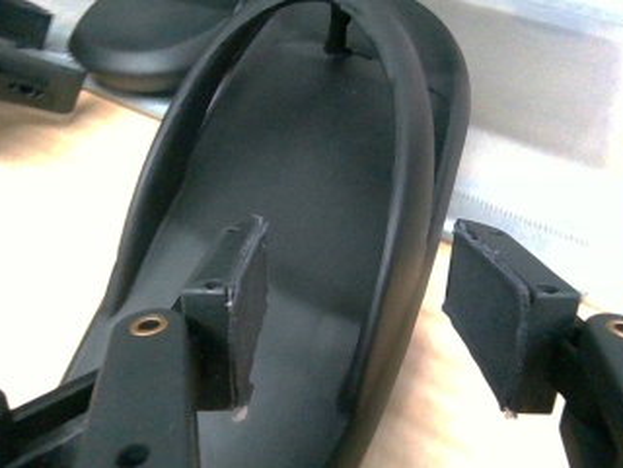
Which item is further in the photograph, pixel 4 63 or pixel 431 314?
pixel 4 63

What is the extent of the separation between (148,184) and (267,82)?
7.7 cm

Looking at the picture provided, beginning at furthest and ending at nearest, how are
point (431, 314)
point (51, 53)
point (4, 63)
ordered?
point (51, 53) > point (4, 63) > point (431, 314)

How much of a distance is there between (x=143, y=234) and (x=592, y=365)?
14.8 centimetres

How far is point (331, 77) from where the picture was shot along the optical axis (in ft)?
0.669

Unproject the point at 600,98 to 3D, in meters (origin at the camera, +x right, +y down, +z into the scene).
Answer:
(0.172, -0.081, 0.248)

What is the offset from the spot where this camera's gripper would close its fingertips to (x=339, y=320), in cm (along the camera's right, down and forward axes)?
(-0.1, 2.2, 2.5)

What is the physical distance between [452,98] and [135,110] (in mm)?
165

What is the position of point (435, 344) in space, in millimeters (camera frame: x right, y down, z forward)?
(46, 41, 158)

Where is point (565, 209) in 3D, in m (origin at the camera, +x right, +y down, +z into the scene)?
(0.119, -0.011, 0.195)

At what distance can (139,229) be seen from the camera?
16.2cm

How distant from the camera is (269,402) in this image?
12.5cm

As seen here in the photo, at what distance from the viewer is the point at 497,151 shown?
21.7 centimetres

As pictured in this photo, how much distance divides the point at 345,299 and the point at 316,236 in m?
0.030

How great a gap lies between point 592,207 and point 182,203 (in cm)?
18.7

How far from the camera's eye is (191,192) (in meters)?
0.176

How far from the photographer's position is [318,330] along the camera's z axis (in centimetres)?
13.6

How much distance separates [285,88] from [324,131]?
0.033 m

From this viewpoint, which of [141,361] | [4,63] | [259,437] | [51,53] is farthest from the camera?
[51,53]

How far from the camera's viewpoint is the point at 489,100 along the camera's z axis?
0.797 ft

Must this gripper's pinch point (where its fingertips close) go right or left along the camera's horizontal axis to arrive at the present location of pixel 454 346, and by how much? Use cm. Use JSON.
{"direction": "right", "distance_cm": 4.3}

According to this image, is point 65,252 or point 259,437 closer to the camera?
point 259,437

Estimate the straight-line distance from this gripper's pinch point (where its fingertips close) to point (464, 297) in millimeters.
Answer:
32

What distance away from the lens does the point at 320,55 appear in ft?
0.697

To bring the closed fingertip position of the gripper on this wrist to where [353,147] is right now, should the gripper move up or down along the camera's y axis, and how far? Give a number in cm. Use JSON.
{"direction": "up", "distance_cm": 4.4}

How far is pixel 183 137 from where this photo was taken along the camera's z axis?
0.177 metres

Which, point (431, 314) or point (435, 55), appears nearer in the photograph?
point (431, 314)
